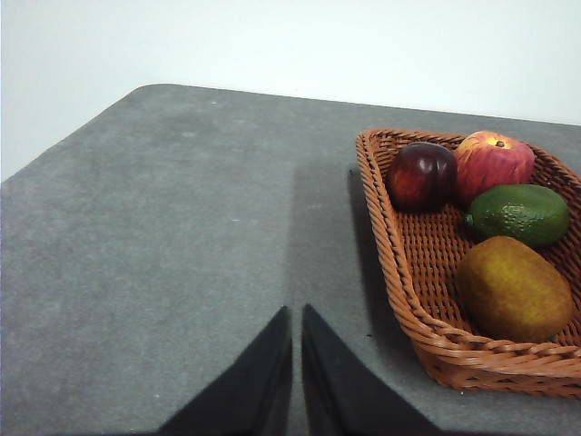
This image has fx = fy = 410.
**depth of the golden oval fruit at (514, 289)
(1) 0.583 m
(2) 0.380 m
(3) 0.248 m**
(3) 0.248 m

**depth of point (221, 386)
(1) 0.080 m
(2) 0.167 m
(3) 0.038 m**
(1) 0.080 m

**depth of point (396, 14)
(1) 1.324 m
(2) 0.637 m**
(2) 0.637 m

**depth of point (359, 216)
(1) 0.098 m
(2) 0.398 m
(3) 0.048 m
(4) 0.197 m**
(2) 0.398 m

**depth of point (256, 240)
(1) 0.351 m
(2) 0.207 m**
(1) 0.351 m

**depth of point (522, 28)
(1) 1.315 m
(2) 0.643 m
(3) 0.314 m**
(2) 0.643 m

